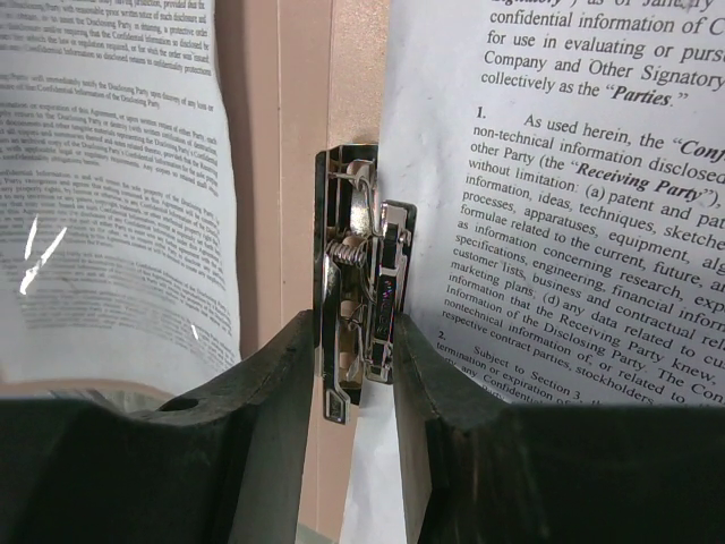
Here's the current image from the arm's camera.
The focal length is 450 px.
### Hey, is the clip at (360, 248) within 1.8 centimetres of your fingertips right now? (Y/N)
N

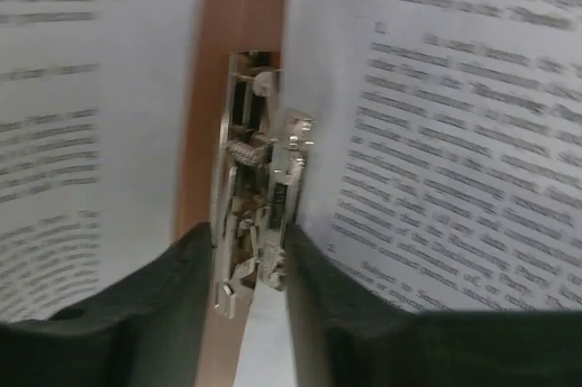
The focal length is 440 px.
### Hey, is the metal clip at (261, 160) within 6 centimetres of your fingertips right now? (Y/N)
Y

